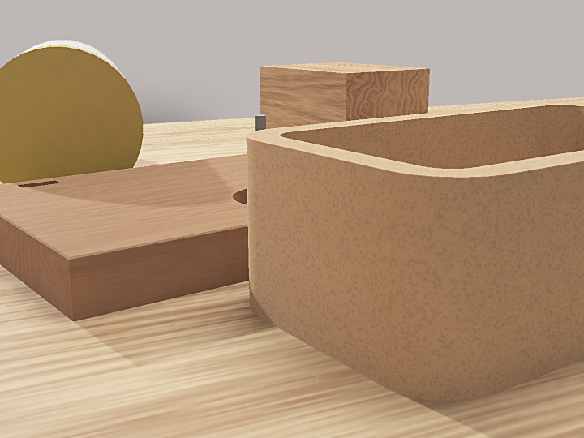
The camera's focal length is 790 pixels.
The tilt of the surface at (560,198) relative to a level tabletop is 90 deg.
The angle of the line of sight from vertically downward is 76 deg.
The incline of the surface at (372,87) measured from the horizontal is 90 deg.
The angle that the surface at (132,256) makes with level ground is 90 deg.
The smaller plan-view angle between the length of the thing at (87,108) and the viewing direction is 14 deg.
